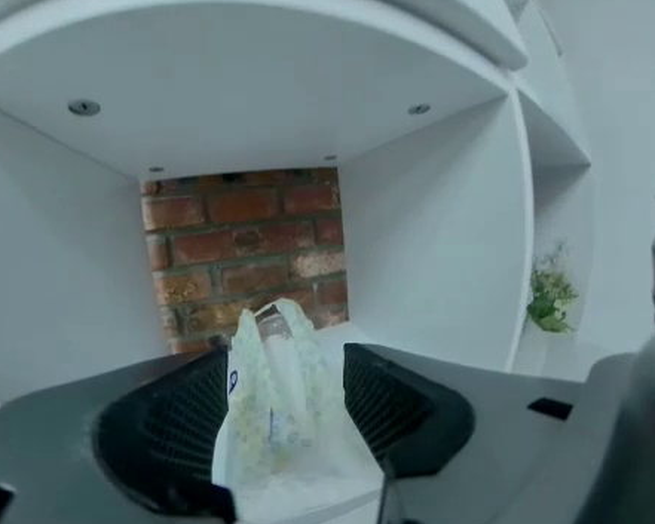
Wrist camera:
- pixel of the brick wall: (242, 245)
